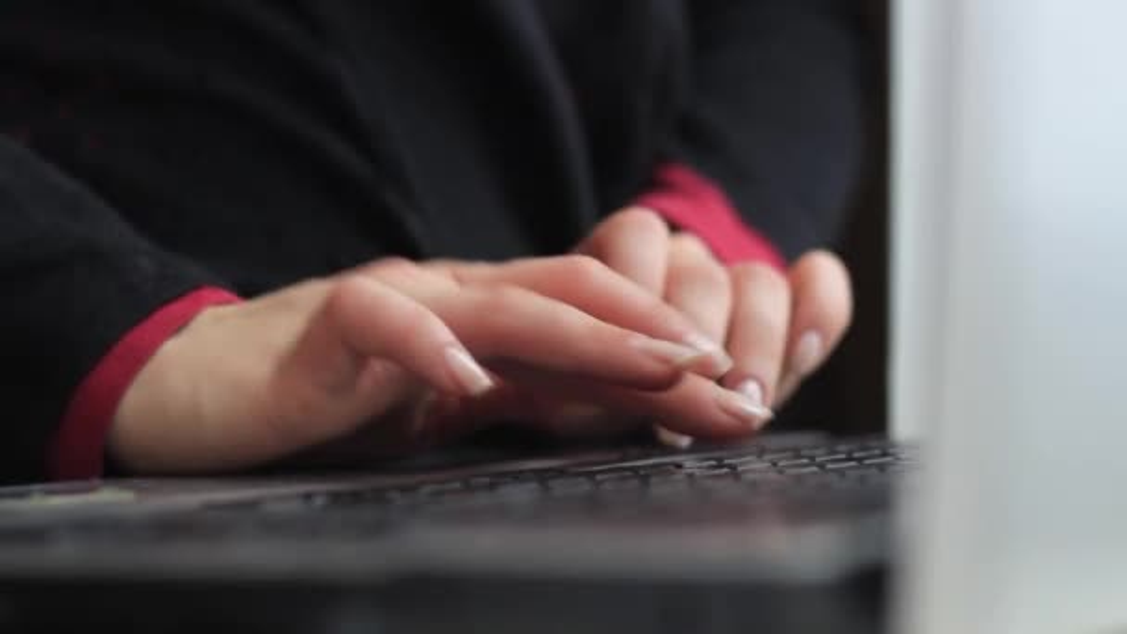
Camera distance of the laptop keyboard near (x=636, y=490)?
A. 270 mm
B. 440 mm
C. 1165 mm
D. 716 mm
B. 440 mm
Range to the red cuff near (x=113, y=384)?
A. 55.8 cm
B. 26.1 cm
A. 55.8 cm
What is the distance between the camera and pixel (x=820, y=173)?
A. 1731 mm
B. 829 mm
B. 829 mm
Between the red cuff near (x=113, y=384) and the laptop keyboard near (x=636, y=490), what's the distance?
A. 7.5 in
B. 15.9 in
A. 7.5 in
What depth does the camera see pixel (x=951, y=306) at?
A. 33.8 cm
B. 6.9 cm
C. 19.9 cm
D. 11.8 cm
A. 33.8 cm
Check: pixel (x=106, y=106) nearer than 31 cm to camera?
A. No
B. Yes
A. No
